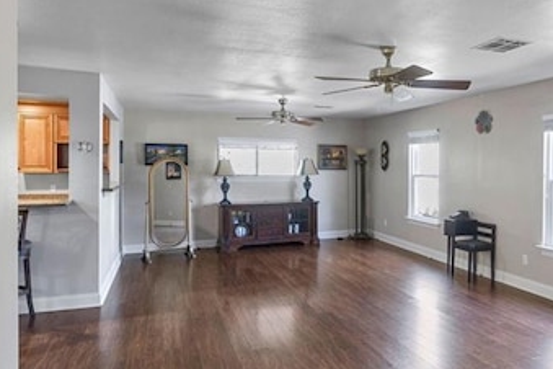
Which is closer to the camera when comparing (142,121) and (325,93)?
(325,93)

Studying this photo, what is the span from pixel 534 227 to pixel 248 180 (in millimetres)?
5205

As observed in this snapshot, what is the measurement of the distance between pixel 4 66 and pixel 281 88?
12.3 feet

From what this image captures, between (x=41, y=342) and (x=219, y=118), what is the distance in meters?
5.09

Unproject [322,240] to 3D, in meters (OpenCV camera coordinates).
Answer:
(0.92, 1.07, 8.86)

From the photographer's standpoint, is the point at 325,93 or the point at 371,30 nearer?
the point at 371,30

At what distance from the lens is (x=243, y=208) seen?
26.9 ft

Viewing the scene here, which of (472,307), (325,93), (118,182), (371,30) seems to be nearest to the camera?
(371,30)

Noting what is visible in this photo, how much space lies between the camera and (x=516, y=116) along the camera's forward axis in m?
5.06

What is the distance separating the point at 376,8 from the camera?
8.85ft

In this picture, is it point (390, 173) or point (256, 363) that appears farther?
point (390, 173)

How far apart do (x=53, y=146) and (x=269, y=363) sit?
13.7 ft

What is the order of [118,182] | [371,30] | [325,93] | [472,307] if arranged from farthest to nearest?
[118,182], [325,93], [472,307], [371,30]

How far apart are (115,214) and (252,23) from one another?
15.2 feet

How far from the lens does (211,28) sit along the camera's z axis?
329 centimetres

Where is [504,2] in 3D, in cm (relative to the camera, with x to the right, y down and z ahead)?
(132, -105, 246)

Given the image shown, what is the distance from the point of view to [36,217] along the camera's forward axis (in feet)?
16.6

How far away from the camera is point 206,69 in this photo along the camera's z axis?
15.2ft

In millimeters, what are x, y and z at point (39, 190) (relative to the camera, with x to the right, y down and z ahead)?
(-2842, 59, 6401)

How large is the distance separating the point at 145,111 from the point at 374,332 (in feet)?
18.9

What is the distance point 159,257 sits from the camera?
777cm

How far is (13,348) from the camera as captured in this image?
2.35 metres

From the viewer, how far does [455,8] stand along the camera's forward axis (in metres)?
2.63
